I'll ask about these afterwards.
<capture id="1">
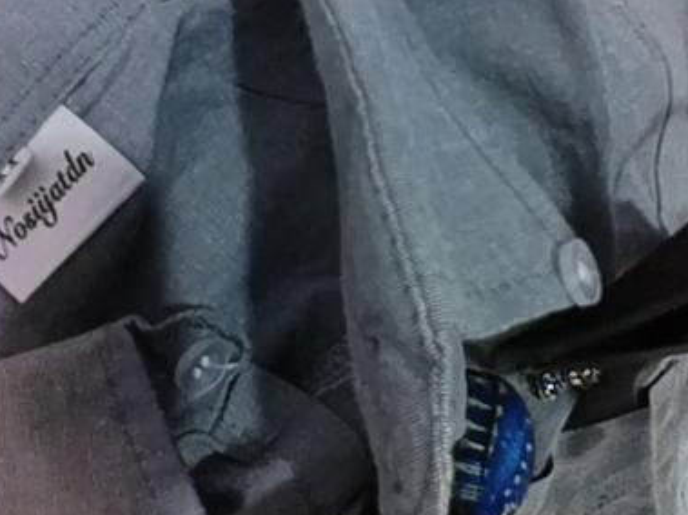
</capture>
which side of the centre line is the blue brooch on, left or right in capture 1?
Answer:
right
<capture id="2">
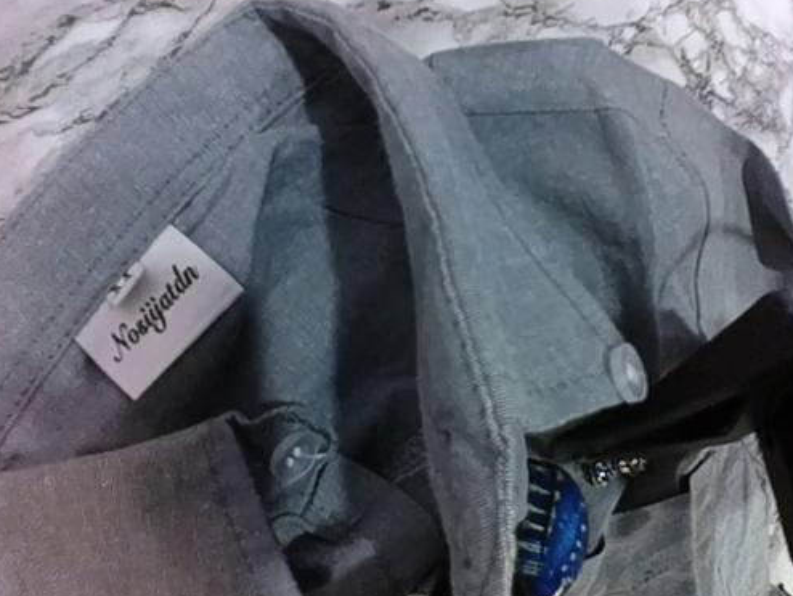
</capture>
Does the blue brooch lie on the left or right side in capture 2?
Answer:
right
